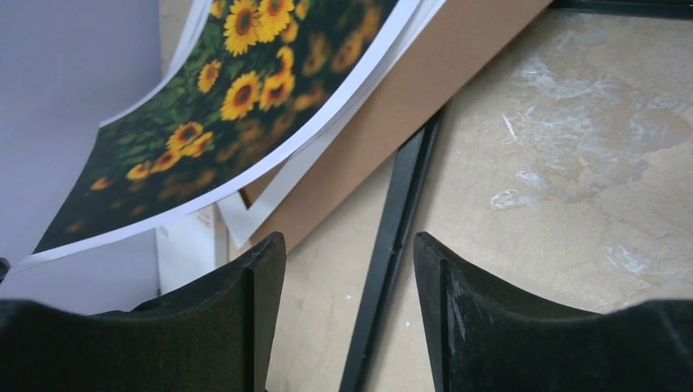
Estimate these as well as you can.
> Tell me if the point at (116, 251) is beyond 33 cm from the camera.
Yes
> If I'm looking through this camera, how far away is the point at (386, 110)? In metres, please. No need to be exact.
0.27 m or so.
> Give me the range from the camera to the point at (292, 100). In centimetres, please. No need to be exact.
It's about 32 cm away.
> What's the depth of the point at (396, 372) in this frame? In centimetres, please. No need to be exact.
Somewhere near 35 cm.
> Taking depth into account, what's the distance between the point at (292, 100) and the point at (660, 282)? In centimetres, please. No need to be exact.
I'd say 30 cm.
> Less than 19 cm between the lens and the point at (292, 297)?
No
